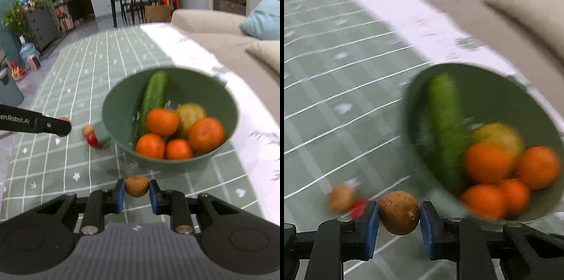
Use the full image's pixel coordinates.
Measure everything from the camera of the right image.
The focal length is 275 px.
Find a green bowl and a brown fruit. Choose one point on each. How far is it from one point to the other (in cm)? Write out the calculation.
Green bowl: at (419, 133), depth: about 32.2 cm
Brown fruit: at (399, 217), depth: about 13.9 cm
Gap across the image: about 5.4 cm
Depth gap = 32.2 - 13.9 = 18.3 cm
Straight-line distance = sqrt(gap across the image^2 + depth gap^2) = sqrt(5.4^2 + 18.3^2) = 19.1 cm
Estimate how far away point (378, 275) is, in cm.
23.0
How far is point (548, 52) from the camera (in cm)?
55.1
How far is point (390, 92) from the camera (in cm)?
36.9
